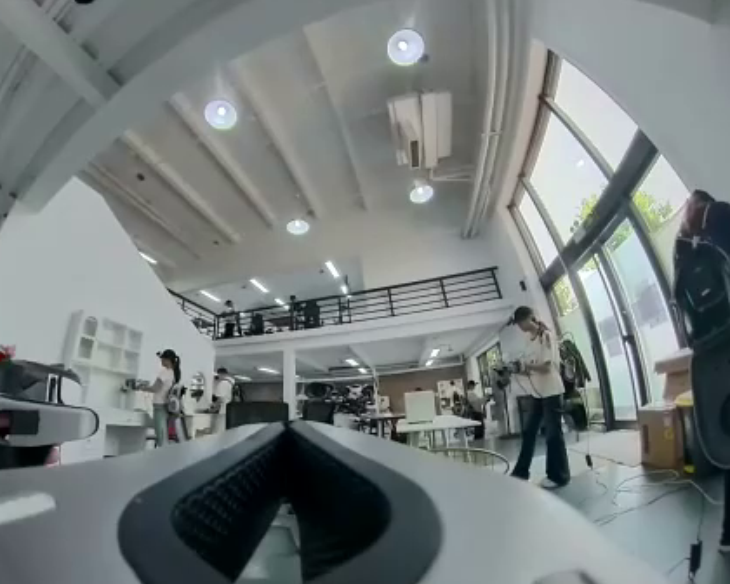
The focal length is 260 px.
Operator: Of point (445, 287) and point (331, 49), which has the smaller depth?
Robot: point (331, 49)
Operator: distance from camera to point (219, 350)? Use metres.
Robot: ~5.88 meters
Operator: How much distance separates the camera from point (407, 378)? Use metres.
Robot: ~7.47 meters
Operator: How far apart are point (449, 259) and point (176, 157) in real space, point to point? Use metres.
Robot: ~6.34 meters
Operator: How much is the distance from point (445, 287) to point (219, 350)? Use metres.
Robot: ~5.63 meters
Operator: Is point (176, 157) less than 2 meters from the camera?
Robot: no
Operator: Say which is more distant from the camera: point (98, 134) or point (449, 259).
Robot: point (449, 259)
